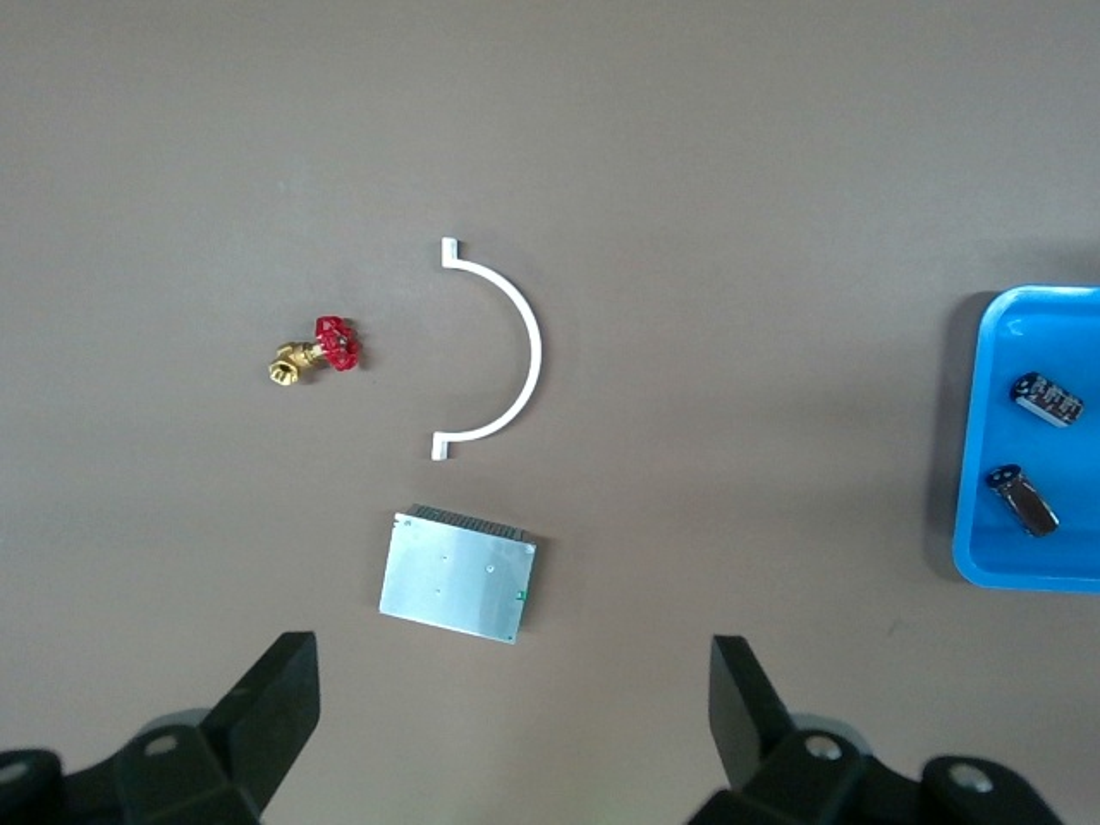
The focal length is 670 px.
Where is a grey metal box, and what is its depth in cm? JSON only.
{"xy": [456, 568], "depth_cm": 60.2}
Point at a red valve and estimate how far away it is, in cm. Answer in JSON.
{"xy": [337, 342], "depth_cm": 57.5}
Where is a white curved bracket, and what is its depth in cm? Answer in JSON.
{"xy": [452, 262], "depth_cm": 58.5}
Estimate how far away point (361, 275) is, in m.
0.607
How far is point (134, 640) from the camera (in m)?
0.673
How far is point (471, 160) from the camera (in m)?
0.587
